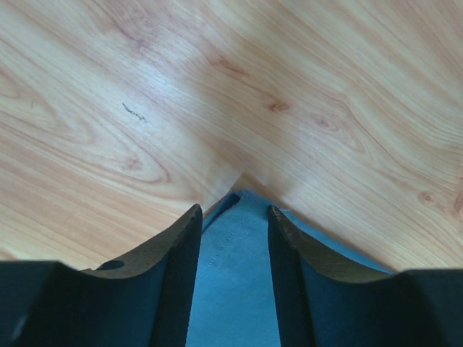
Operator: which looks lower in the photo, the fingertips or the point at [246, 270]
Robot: The point at [246, 270].
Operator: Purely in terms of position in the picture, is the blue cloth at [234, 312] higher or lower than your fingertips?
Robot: Lower.
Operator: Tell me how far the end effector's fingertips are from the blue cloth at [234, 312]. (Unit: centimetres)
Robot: Roughly 9.3 cm.
